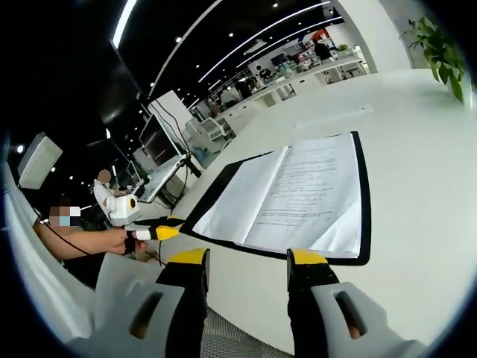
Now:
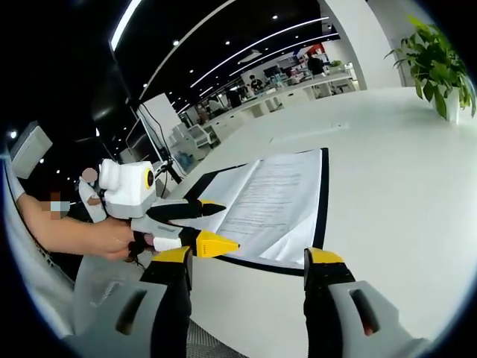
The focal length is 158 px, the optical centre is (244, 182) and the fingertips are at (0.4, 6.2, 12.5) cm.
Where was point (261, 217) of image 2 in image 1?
[303, 206]
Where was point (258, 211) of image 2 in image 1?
[297, 200]
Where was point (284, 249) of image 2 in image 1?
[335, 239]
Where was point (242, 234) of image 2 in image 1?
[285, 226]
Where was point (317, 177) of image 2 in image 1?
[354, 161]
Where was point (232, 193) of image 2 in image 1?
[264, 183]
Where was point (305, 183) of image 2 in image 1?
[342, 167]
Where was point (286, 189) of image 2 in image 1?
[324, 174]
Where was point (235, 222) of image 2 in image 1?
[274, 214]
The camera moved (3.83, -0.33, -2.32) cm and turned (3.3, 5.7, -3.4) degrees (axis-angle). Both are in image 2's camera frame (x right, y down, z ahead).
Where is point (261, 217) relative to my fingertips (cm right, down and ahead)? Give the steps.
Match in image 1: (303, 206)
Lens distortion: too large to triangulate
Estimated depth: about 27.1 cm
Right of the camera: about 3.0 cm
Down from the camera: about 6.2 cm
Offset = (right, down, depth) - fingertips = (3.0, 6.2, 27.1) - (0.4, 6.2, 12.5) = (2.6, 0.0, 14.6) cm
Between the fingers? no
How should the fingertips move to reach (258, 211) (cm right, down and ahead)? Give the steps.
Match in image 1: (297, 200)
Lens distortion: too large to triangulate
Estimated depth: about 28.7 cm
Right of the camera = (x - centre x) * depth / focal length = (258 - 244) * 28.7 / 158 = 2.5 cm
Down from the camera = (y - centre y) * depth / focal length = (211 - 182) * 28.7 / 158 = 5.3 cm
Offset = (right, down, depth) - fingertips = (2.5, 5.3, 28.7) - (0.4, 6.2, 12.5) = (2.1, -0.9, 16.2) cm
Between the fingers? no
